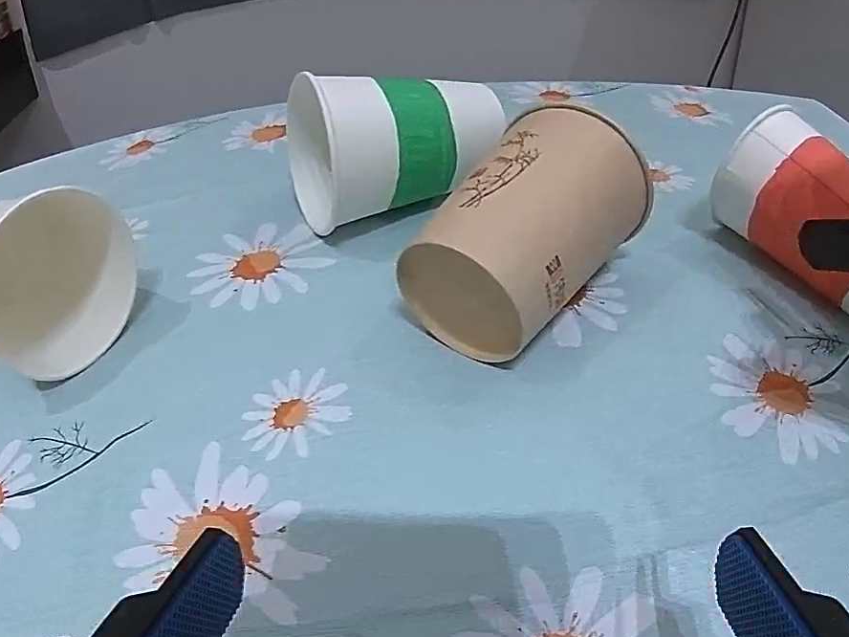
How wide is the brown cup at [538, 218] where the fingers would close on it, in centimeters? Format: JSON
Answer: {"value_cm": 5}
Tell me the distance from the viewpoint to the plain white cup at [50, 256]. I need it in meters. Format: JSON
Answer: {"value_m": 0.19}
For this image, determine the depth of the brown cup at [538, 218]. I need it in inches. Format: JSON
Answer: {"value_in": 7}
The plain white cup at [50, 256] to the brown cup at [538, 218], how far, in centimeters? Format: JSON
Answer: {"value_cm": 19}
